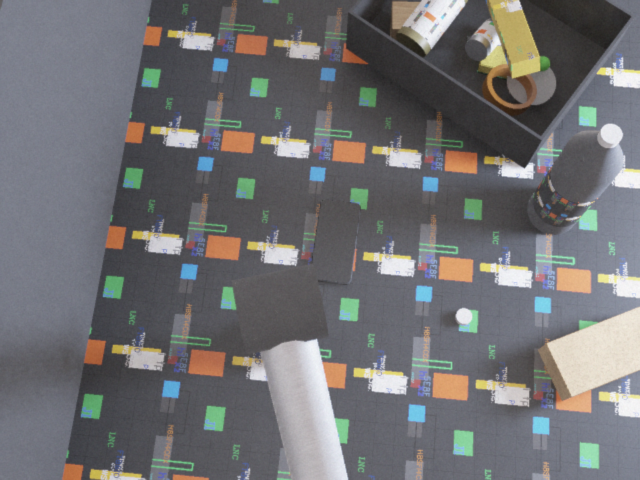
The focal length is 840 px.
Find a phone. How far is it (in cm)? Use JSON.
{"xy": [336, 241], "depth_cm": 144.2}
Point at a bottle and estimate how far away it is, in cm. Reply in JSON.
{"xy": [482, 41], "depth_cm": 145.2}
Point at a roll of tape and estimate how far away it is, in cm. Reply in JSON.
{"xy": [501, 105], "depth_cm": 145.4}
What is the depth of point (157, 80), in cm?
154.8
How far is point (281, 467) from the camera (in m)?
1.33
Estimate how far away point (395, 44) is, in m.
1.44
